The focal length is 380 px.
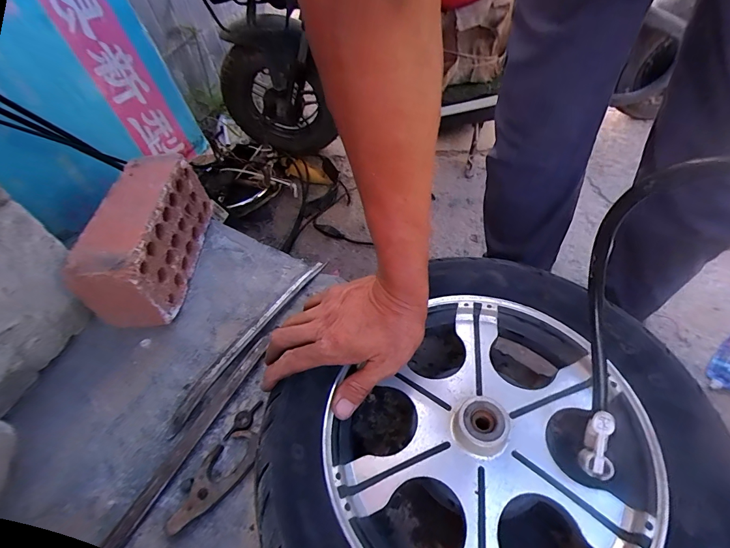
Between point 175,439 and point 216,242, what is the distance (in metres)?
0.293

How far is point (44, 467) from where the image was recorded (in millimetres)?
407

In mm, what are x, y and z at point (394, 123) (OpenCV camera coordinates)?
(21, -105, 264)

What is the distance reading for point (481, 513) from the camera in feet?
0.949

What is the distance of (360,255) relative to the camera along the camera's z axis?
104.7cm

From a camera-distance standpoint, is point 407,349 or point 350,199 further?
point 350,199

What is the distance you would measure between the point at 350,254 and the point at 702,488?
0.857 m

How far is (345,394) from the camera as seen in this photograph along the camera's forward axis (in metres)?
0.340

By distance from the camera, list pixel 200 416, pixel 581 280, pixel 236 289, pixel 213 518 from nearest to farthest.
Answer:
1. pixel 213 518
2. pixel 200 416
3. pixel 236 289
4. pixel 581 280

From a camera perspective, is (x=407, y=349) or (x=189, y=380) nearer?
(x=407, y=349)

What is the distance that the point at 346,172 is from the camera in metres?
1.269

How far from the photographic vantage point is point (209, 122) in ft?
4.588

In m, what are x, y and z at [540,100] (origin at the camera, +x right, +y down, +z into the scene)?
(0.230, -0.227, 0.494)

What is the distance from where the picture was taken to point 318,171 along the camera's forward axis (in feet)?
4.184

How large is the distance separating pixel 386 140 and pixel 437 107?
0.048m

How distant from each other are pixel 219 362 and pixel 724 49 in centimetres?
67.2

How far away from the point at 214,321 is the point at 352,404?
246 mm

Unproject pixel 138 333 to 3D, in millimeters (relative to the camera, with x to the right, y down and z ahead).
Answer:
(-297, 78, 493)

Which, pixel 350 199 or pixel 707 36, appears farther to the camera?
pixel 350 199

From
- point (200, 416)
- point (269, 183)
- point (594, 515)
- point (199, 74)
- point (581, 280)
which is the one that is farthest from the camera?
point (199, 74)

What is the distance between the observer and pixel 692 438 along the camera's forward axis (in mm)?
298

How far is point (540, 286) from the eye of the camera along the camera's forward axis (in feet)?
1.278

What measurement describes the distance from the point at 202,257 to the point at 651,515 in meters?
0.576
